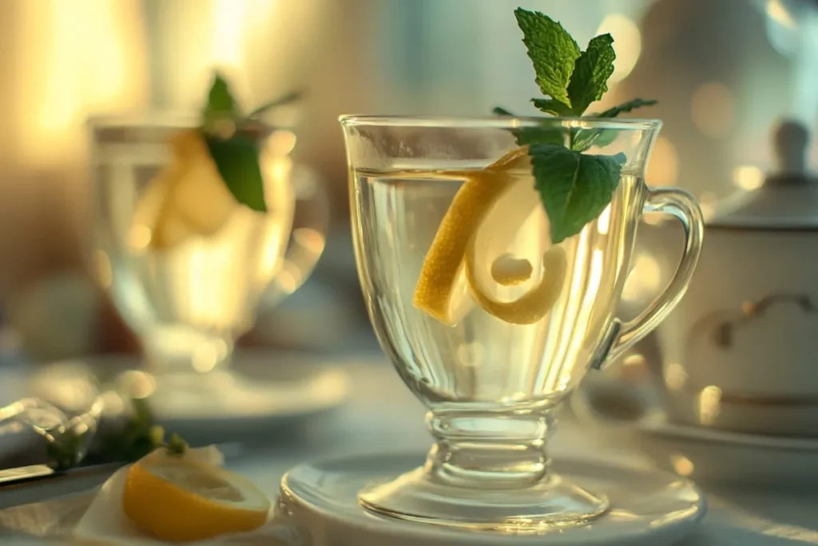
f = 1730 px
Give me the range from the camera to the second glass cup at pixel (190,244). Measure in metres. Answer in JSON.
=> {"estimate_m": 0.713}
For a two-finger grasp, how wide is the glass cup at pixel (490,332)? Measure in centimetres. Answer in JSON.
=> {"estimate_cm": 11.5}
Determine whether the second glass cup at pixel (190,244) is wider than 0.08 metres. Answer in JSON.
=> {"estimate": true}
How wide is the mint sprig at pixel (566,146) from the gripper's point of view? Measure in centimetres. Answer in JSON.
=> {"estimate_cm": 4.0}
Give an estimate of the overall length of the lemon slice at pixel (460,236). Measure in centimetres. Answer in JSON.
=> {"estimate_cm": 5.1}
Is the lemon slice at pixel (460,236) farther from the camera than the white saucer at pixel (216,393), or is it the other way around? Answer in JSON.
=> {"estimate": "white saucer"}
